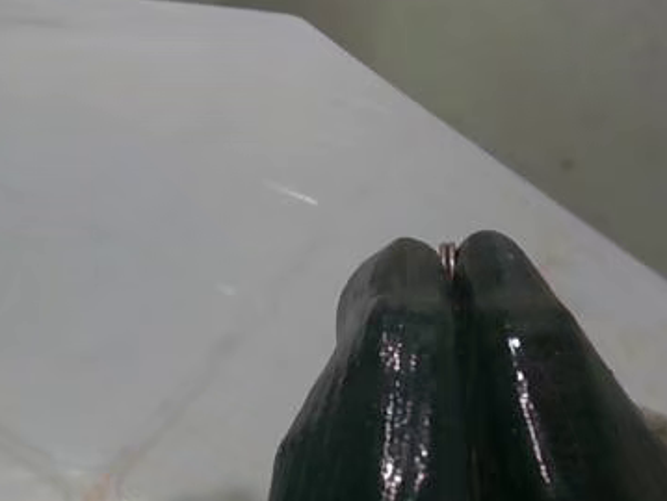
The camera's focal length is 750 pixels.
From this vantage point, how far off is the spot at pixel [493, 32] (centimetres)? 90.9 centimetres
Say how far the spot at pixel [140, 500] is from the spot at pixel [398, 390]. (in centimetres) 17.0 centimetres
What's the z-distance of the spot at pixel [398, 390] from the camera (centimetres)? 6.5 centimetres
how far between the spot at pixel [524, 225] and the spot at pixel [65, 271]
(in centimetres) 26.6 centimetres
